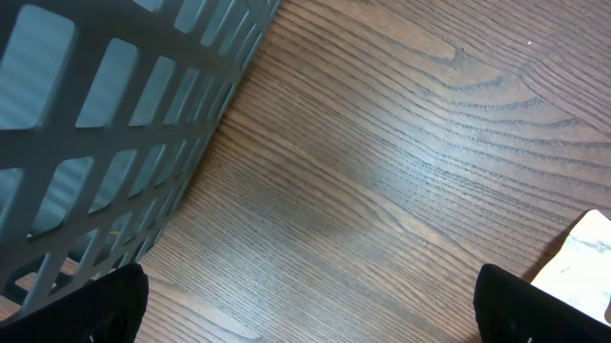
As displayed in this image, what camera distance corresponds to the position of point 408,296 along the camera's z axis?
25.5 cm

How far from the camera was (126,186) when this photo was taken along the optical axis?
13.1cm

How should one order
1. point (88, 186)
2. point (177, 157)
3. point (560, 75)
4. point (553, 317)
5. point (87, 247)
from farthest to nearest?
point (560, 75), point (177, 157), point (87, 247), point (88, 186), point (553, 317)

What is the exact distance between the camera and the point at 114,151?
0.108 m

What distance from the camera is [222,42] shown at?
15.7 centimetres

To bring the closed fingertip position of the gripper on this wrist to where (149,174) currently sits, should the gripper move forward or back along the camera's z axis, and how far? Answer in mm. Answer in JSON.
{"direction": "forward", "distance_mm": 59}

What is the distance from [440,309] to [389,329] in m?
0.045

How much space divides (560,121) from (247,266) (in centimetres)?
27.0

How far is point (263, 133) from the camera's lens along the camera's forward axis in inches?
9.83

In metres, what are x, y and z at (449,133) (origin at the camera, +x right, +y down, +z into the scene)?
(0.108, -0.029, 0.235)

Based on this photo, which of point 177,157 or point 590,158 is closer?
point 177,157

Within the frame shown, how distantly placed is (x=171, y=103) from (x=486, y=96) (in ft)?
0.710

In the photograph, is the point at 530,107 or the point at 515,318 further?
the point at 530,107

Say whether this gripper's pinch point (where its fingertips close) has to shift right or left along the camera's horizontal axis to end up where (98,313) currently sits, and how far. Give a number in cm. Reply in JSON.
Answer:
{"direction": "left", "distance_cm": 5.0}

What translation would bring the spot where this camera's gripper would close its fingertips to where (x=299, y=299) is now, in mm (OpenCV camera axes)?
(-6, 76, 170)

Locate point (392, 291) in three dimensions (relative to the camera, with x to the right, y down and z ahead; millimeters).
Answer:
(71, 99, 256)

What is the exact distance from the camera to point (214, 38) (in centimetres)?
14.4

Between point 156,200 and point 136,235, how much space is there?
0.076ft

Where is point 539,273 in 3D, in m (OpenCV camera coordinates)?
(0.181, 0.079, 0.238)

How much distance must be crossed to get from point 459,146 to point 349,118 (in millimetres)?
86

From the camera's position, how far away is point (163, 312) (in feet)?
0.921

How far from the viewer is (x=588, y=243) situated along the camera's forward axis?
0.762 ft

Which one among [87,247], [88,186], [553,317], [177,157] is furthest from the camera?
[177,157]

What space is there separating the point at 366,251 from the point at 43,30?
1.041ft

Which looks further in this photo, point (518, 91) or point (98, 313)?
point (518, 91)

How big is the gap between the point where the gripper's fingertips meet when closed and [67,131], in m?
0.078

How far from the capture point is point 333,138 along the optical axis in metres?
0.245
